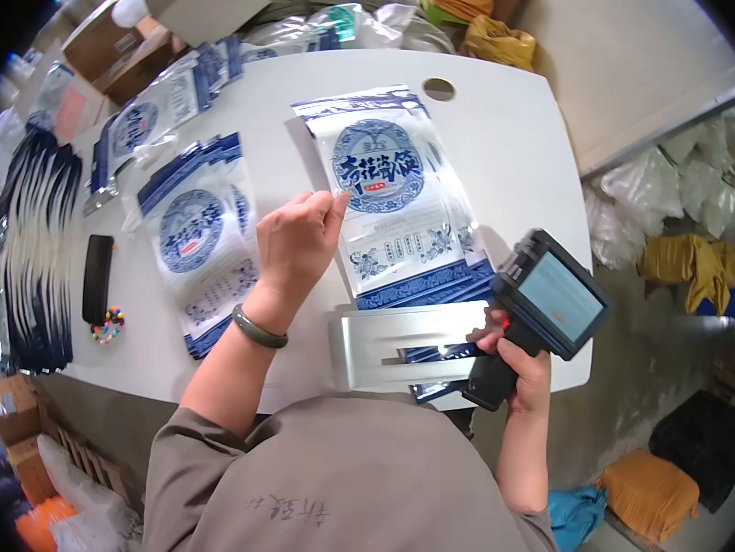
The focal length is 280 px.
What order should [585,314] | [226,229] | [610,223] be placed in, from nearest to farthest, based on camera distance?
1. [585,314]
2. [226,229]
3. [610,223]

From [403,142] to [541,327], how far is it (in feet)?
0.928

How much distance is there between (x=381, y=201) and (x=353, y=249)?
0.068 m

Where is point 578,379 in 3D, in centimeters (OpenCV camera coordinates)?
(34.8, 16.6, 34.7)

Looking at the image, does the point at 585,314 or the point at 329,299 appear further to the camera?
the point at 329,299

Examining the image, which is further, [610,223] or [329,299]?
[610,223]

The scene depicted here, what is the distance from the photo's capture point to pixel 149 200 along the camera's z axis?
0.351 meters

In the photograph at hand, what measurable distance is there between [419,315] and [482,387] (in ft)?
0.420

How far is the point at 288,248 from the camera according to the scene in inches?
10.28

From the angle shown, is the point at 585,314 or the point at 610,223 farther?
the point at 610,223

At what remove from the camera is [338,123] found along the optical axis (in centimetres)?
29.1

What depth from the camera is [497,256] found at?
0.369 metres

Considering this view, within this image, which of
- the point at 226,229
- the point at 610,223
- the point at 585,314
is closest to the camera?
the point at 585,314

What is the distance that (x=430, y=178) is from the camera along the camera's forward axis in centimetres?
34.7

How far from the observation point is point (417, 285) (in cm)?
34.3

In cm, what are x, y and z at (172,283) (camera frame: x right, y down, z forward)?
(-28.5, 0.6, 34.2)

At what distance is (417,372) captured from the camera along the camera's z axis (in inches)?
13.17

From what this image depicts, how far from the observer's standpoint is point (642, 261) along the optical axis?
3.167 feet

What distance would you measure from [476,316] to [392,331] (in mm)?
127

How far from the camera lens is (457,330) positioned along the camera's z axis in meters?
0.373

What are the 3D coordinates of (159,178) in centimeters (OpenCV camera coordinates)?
(-34.4, -16.7, 35.5)

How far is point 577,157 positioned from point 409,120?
96.3 centimetres

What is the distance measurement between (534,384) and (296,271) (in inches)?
11.32
